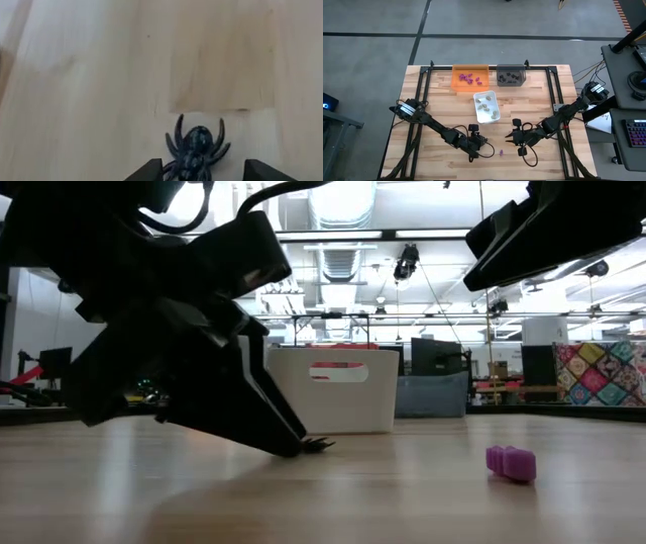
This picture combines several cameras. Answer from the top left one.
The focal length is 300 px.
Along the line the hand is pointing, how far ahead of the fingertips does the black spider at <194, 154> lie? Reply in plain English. Counting only the direction the gripper points, the black spider at <194, 154> is ahead of the jaw tips by 0.006 m.
